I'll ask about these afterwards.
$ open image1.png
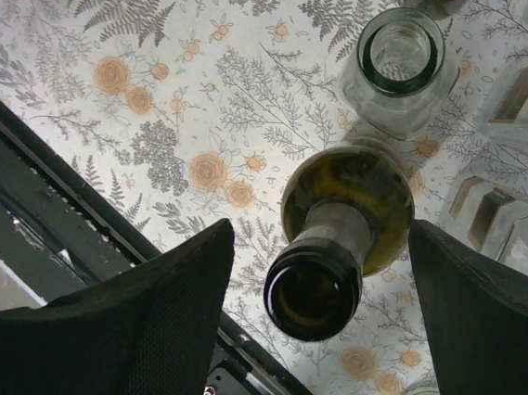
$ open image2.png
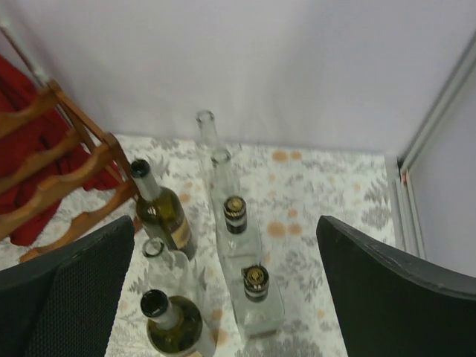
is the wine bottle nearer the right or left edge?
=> Left
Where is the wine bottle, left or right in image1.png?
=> Right
